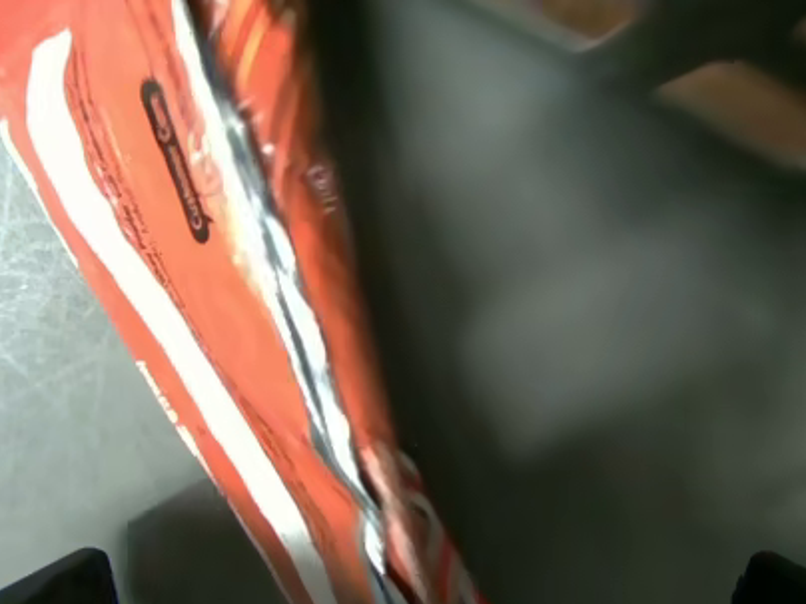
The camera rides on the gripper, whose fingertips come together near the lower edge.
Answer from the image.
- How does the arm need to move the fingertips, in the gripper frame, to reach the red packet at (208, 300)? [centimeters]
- left: 2.7 cm, up: 4.2 cm, forward: 0.9 cm
